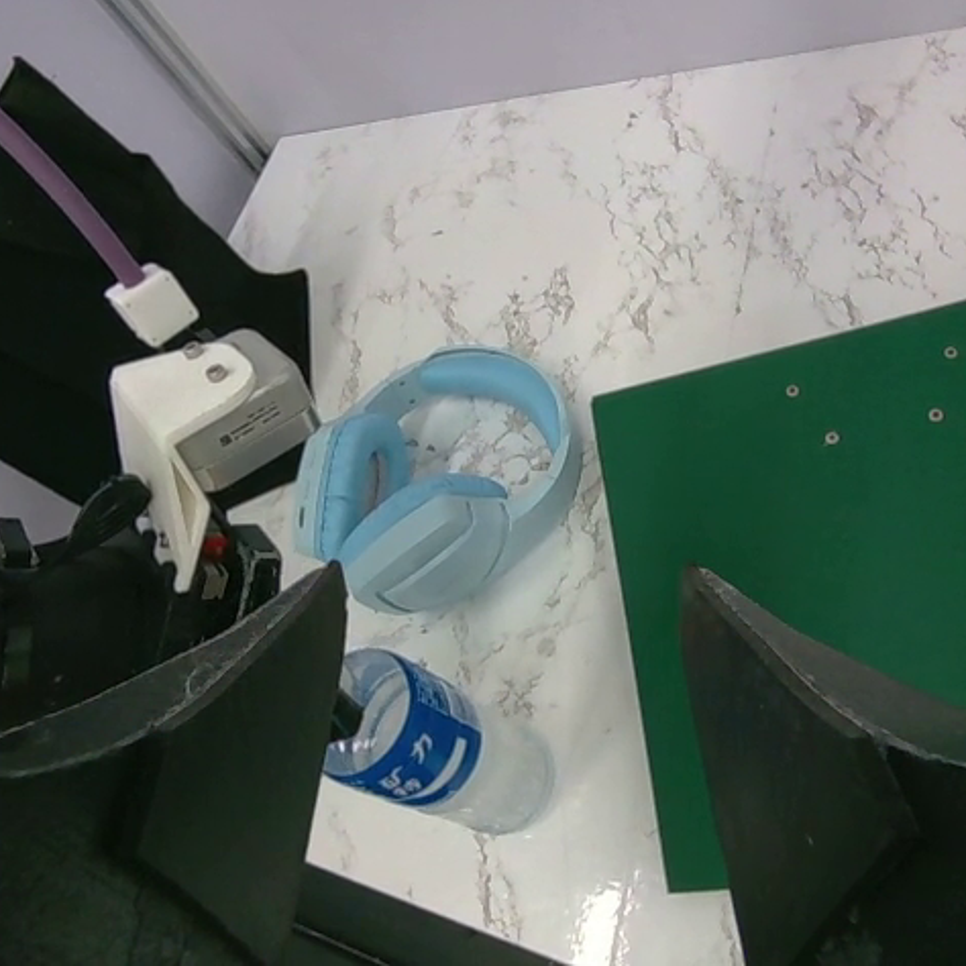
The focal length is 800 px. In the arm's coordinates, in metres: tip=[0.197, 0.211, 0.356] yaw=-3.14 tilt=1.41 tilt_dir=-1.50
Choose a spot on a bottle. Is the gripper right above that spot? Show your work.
Bottle: at (435, 753)
Spot straight below the gripper: (783, 813)
Gap right in the image ≈ -0.132 m
Gap up in the image ≈ 0.018 m
Image right, in the arm's axes = (cos(yaw), sin(yaw)) = (cos(-3.14), sin(-3.14)) = (-1.000, -0.002)
Image up, in the arm's axes = (-sin(yaw), cos(yaw)) = (0.002, -1.000)
Move = gap right · image right + gap up · image up = -0.132 · (-1.000, -0.002) + 0.018 · (0.002, -1.000) = (0.132, -0.018) m
Target = tip + move = (0.197, 0.211) + (0.132, -0.018) = (0.329, 0.193) m
Length of the move = √(0.132² + (-0.018)²) = 0.133 m
Lined up (within 0.02 m)? 0.133 ≥ 0.02, so no
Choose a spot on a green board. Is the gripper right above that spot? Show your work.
Green board: at (938, 488)
Spot straight below the gripper: (783, 813)
Gap right in the image ≈ 0.111 m
Gap up in the image ≈ 0.144 m
Image right, in the arm's axes = (cos(yaw), sin(yaw)) = (cos(-3.14), sin(-3.14)) = (-1.000, -0.002)
Image up, in the arm's axes = (-sin(yaw), cos(yaw)) = (0.002, -1.000)
Move = gap right · image right + gap up · image up = 0.111 · (-1.000, -0.002) + 0.144 · (0.002, -1.000) = (-0.111, -0.144) m
Target = tip + move = (0.197, 0.211) + (-0.111, -0.144) = (0.086, 0.067) m
Length of the move = √((-0.111)² + (-0.144)²) = 0.182 m
Lined up (within 0.02 m)? 0.182 ≥ 0.02, so no
